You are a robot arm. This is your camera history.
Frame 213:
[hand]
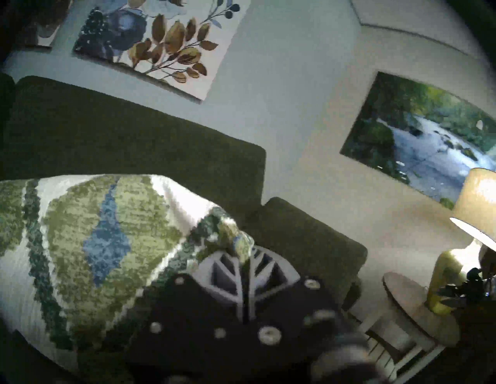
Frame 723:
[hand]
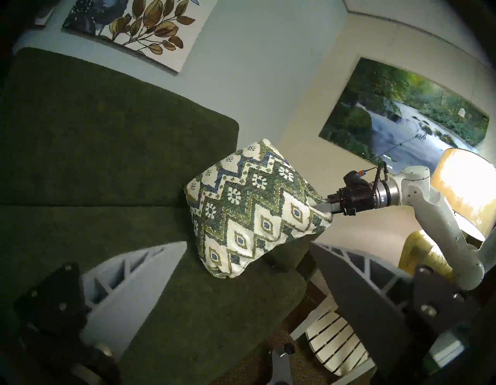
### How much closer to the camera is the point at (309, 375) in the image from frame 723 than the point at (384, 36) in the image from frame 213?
0.490 metres

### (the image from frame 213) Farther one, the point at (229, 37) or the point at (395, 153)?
the point at (395, 153)

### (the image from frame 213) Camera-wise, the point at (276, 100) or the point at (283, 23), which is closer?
the point at (283, 23)

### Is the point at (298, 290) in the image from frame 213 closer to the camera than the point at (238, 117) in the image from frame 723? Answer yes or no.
yes

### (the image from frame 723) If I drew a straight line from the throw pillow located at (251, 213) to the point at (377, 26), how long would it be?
about 2.088 metres

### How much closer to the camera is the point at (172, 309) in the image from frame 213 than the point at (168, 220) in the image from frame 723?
0.595 metres

